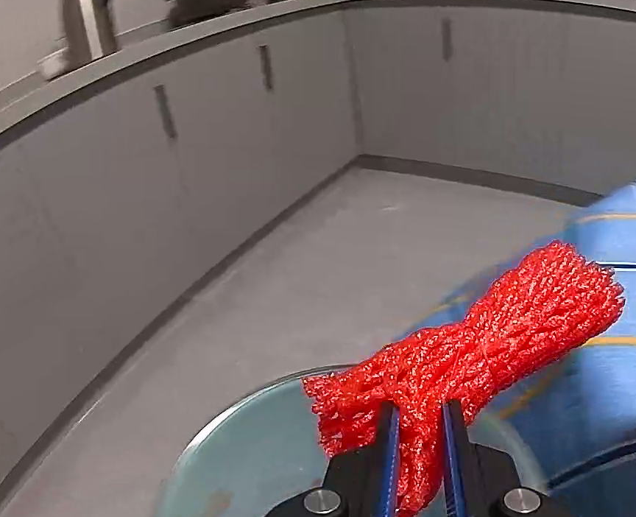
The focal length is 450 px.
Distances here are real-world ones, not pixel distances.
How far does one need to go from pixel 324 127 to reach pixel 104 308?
1.01 m

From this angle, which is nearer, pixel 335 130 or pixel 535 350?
pixel 535 350

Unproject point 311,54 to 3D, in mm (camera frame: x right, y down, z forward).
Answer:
(-51, -721, 1505)

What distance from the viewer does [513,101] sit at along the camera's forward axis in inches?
54.22

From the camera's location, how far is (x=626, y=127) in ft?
3.82

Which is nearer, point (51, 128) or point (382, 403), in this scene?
point (382, 403)

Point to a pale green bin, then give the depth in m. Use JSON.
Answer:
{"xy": [212, 482], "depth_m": 0.277}

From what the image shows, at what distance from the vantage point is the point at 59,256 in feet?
3.18

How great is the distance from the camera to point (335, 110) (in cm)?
169.9

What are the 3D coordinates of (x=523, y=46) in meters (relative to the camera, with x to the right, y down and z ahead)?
(0.617, -0.707, 1.248)

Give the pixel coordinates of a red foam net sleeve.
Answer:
(477, 342)

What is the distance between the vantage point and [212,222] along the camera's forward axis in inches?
53.77

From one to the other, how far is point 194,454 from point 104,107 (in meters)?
0.97

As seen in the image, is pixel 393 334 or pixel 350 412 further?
pixel 393 334

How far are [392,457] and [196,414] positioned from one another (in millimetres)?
1068

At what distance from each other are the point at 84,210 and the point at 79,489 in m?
0.67

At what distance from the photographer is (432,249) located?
1.40 metres

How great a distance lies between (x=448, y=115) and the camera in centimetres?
156.7

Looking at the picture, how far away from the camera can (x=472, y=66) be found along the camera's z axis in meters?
1.40
